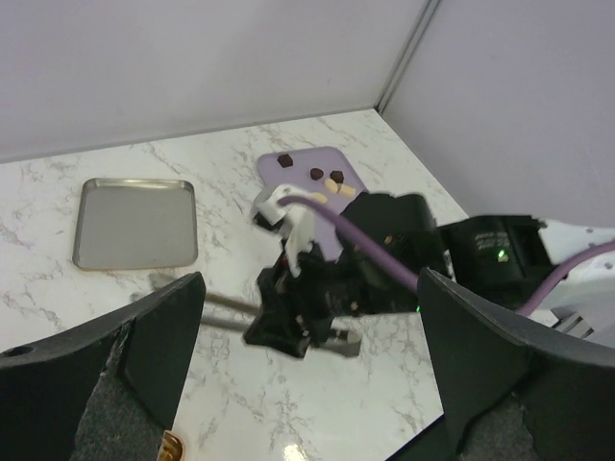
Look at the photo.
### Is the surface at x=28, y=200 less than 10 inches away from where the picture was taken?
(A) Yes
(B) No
B

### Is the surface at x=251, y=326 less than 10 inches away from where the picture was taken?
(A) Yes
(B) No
B

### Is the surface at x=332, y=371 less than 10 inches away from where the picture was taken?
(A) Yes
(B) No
B

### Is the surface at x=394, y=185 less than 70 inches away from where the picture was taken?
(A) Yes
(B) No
A

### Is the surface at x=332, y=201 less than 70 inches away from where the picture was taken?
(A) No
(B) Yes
B

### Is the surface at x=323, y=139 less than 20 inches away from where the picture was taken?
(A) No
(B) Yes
A

